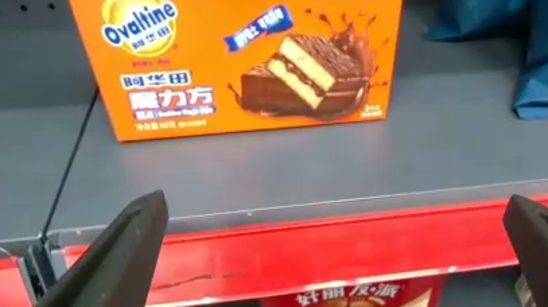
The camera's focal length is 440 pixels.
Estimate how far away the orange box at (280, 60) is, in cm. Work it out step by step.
Physical span ~ 18.4 cm
Edges: (89, 60), (395, 60)
Span in pixels = 395 - 89 = 306 px
Depth = focal length * physical span / span in pixels = 440 * 18.4 / 306 = 26.5 cm
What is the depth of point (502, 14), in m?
0.379
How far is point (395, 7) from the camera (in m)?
0.266
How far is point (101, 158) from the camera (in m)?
0.274
